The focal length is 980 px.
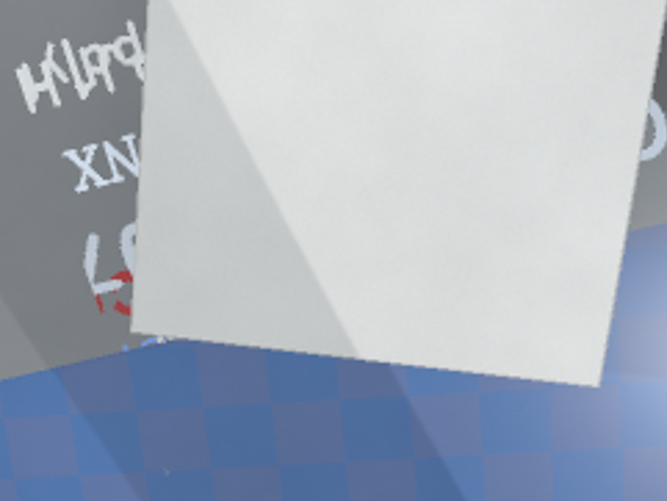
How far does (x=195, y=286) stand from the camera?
0.247 m

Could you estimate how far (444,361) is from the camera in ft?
0.815

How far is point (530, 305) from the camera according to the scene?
0.242m

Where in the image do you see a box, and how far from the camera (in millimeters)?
[397, 78], 226 millimeters

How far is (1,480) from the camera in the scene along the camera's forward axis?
33.6 centimetres

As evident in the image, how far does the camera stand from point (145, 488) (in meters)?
0.334

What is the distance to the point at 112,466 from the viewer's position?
332mm

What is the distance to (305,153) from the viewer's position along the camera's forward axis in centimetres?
23.3
